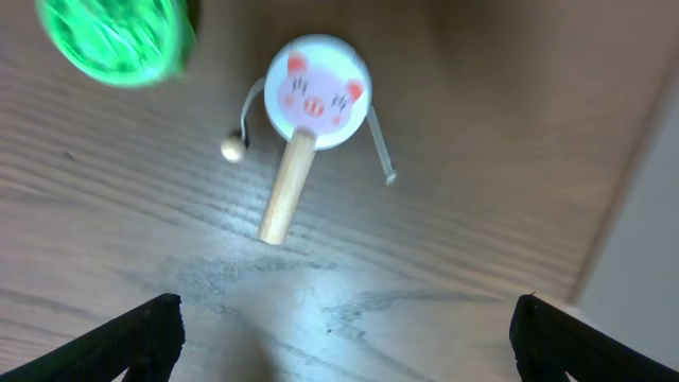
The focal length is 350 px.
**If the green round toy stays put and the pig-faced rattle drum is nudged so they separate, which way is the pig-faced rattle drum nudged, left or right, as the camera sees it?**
right

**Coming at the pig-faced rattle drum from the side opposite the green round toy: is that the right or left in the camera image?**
right

